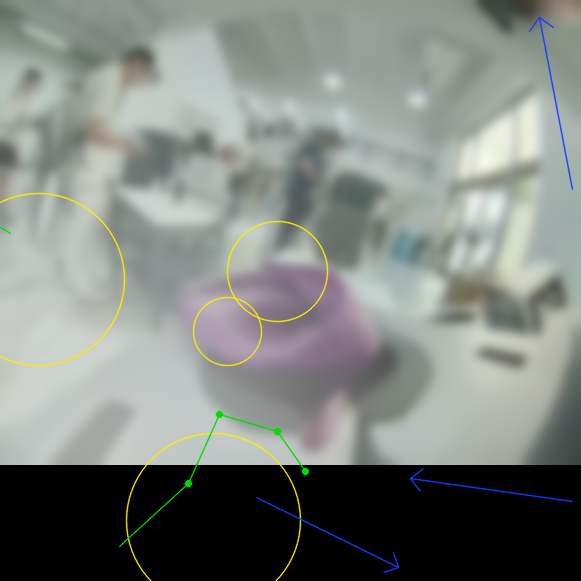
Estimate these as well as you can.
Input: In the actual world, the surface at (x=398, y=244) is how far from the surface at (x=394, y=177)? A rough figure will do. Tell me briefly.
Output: I'd say 2.4 metres.
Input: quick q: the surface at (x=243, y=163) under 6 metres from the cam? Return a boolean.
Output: true
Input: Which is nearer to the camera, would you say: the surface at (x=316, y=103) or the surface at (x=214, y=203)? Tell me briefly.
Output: It looks like the surface at (x=214, y=203) is nearer.
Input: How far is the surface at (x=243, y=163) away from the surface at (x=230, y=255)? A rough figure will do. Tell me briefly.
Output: I'd say 2.4 metres.
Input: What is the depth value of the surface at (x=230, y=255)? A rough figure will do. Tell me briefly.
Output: It's about 1.4 metres away.
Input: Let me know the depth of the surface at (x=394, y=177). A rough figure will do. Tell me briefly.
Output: About 5.3 metres from the camera.
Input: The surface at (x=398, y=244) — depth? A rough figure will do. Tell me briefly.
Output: 4.8 metres from the camera.
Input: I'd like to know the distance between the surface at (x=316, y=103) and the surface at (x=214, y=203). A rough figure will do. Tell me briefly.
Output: Around 5.8 metres.
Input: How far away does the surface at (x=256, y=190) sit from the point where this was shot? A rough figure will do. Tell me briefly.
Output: The camera is 5.3 metres from the surface at (x=256, y=190).
